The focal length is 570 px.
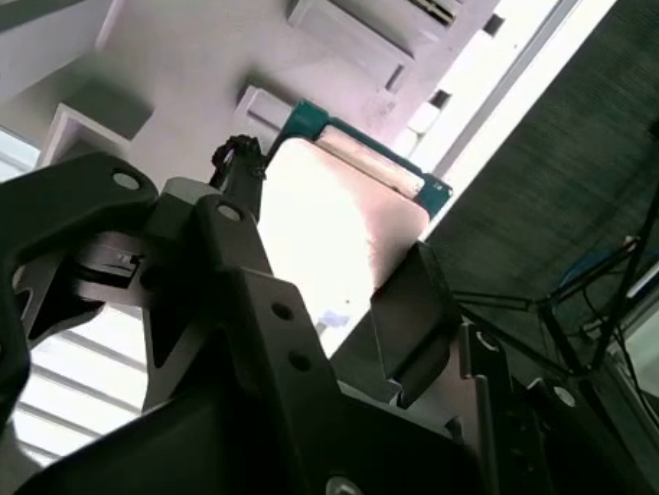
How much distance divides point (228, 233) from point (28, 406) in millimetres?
358

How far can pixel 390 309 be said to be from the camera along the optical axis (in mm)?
152

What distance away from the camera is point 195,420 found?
2.89 inches

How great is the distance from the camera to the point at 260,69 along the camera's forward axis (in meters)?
0.27

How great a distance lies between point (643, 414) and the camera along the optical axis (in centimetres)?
107.2

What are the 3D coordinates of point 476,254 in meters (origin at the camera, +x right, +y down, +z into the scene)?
(0.329, 0.016, 1.312)

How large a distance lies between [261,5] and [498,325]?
119.5 centimetres

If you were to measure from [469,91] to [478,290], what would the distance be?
1133 millimetres

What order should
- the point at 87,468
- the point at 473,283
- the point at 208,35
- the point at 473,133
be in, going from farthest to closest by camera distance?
the point at 473,283
the point at 473,133
the point at 208,35
the point at 87,468

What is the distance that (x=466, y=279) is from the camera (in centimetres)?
134.7

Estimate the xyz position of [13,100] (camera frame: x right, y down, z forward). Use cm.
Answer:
(-15.5, -7.3, 27.1)

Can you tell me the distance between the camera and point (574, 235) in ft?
4.25

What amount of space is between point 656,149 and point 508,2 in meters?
1.10

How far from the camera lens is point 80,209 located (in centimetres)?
9.2

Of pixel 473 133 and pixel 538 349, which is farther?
pixel 538 349

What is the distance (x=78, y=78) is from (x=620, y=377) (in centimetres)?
111.5

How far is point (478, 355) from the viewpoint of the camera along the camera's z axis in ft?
0.38

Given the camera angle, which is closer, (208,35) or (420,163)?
(208,35)

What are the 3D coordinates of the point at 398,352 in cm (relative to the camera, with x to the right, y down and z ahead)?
(1.7, 2.6, 14.0)

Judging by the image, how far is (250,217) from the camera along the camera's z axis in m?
0.11

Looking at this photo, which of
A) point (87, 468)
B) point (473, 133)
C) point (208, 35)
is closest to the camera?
point (87, 468)

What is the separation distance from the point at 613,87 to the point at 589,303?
462 mm

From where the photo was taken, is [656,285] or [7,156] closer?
[7,156]
